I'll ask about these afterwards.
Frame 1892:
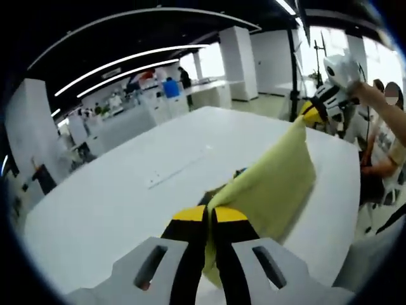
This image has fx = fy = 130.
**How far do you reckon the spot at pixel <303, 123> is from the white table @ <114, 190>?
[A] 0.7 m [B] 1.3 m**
A

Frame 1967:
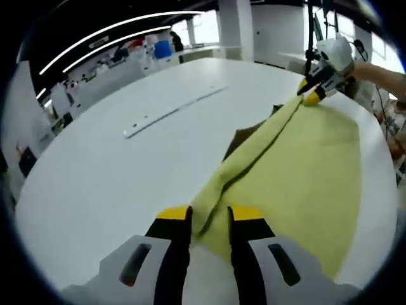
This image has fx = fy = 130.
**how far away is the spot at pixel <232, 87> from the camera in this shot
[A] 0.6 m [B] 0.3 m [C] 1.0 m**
B

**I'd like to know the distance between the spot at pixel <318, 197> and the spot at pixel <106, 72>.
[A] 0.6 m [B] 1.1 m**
B

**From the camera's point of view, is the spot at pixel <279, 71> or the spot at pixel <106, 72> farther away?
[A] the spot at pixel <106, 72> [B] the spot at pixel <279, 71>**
A

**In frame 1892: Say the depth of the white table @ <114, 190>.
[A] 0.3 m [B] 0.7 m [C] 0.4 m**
C

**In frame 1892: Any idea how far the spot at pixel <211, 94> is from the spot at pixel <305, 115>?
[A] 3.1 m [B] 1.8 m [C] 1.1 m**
A

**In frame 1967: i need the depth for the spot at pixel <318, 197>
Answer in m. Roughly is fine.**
0.1 m

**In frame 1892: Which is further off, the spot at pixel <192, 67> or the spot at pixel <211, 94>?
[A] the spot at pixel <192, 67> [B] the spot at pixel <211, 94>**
A

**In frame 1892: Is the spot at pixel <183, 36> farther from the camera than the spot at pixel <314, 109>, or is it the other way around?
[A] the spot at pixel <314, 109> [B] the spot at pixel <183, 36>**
B

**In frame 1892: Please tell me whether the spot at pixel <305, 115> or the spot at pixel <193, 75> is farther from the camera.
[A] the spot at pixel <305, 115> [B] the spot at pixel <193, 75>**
B

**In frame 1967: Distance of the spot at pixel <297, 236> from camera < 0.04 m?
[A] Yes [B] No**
B

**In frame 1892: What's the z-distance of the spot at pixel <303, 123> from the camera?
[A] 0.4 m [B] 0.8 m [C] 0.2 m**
C

